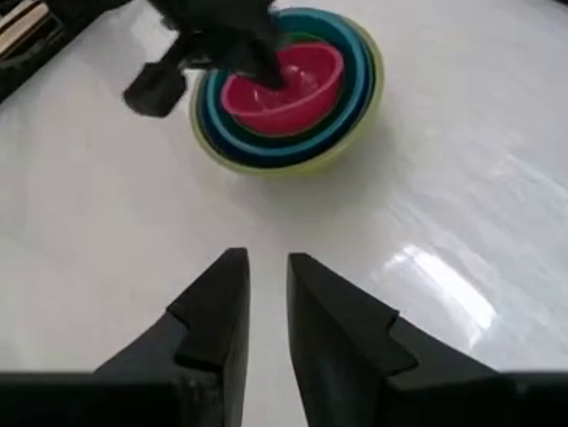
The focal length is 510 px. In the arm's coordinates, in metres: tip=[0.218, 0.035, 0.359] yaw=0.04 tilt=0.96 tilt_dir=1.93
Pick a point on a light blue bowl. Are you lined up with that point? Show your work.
Light blue bowl: pixel (313, 21)
Going straight down, the gripper lands at: (425, 420)
Error right in the picture ≈ -0.027 m
Error up in the picture ≈ 0.353 m
Picture right, in the arm's axes = (cos(yaw), sin(yaw)) = (cos(0.04), sin(0.04)) = (0.999, 0.040)
Picture up, in the arm's axes = (-sin(yaw), cos(yaw)) = (-0.040, 0.999)
Move = error right * picture right + error up * picture up = -0.027 * (0.999, 0.040) + 0.353 * (-0.040, 0.999) = (-0.041, 0.352) m
New position = tip + move = (0.218, 0.035) + (-0.041, 0.352) = (0.177, 0.387) m
Length of the move = sqrt((-0.041)^2 + 0.352^2) = 0.354 m
Lined up (within 0.02 m)? 0.354 >= 0.02, so no
